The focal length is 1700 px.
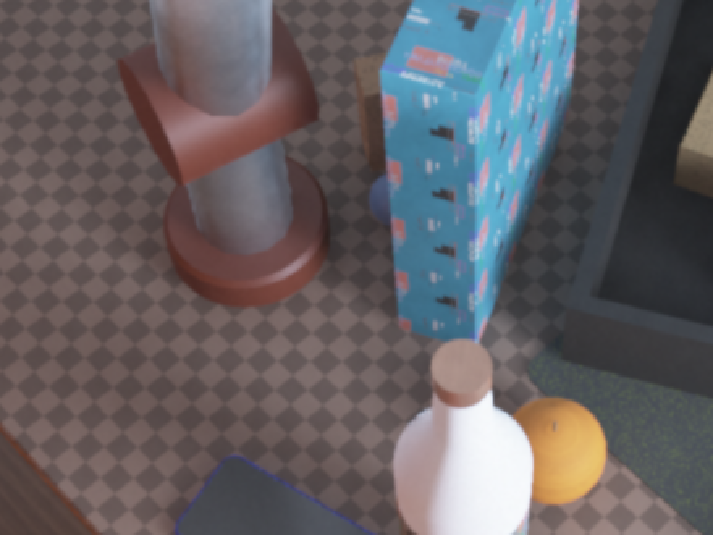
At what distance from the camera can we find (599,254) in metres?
1.12

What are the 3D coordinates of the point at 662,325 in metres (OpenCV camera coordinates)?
(0.198, 0.038, 1.092)

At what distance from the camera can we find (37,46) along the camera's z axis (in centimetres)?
133.7

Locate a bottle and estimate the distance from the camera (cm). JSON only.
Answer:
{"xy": [463, 500], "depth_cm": 90.3}

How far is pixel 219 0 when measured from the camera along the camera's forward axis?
90.9 cm

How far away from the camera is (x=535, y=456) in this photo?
3.515 feet

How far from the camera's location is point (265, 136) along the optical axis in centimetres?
106.6

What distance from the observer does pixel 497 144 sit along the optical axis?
3.360 feet

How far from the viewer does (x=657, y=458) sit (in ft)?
3.70

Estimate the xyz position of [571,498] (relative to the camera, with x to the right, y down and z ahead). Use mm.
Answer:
(138, 148, 1087)

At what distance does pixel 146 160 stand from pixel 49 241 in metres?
0.10

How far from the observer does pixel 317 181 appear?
121.9 cm
